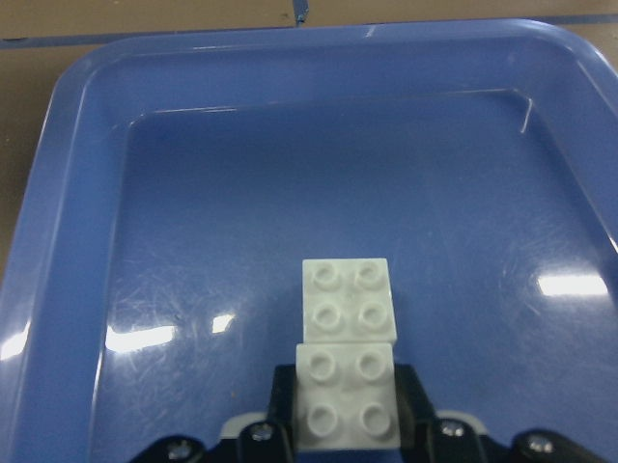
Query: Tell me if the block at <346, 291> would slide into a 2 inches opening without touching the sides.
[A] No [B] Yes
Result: [B]
